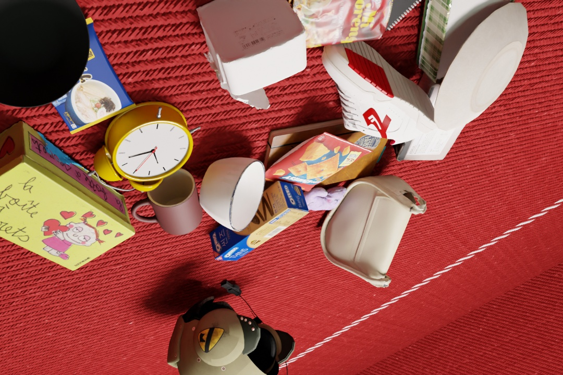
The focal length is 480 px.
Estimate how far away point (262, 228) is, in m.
0.829
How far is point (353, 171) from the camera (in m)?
0.821
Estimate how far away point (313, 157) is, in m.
0.765
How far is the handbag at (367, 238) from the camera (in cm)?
95.0
